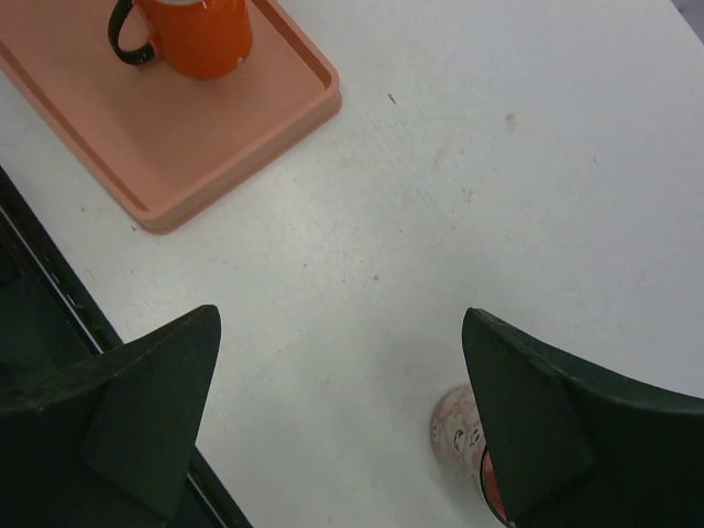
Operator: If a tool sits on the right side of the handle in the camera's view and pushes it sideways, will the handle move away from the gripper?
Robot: yes
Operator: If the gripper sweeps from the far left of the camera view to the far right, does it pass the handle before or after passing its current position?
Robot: before
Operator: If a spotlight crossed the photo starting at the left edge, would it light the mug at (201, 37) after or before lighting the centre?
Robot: before
